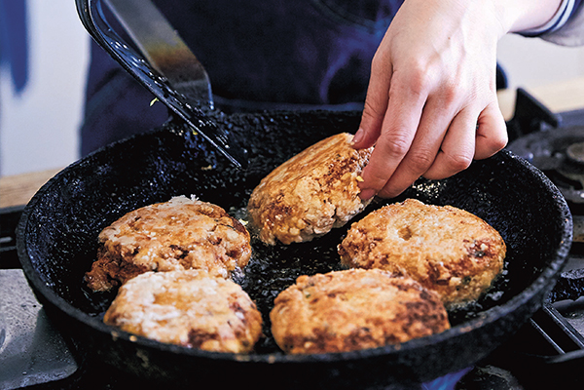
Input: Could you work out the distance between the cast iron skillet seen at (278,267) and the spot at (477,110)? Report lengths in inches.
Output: Estimated: 5.2 in.
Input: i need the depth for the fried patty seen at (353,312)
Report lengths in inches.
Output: 12.4 in.
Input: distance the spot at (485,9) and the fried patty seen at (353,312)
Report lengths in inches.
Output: Somewhere around 7.4 in.
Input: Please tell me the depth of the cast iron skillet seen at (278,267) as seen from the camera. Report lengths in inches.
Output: 15.6 in.
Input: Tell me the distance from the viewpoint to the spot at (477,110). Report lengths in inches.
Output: 15.3 in from the camera.
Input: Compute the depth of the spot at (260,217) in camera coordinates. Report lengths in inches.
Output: Roughly 16.5 in.
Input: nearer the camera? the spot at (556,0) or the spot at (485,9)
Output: the spot at (485,9)
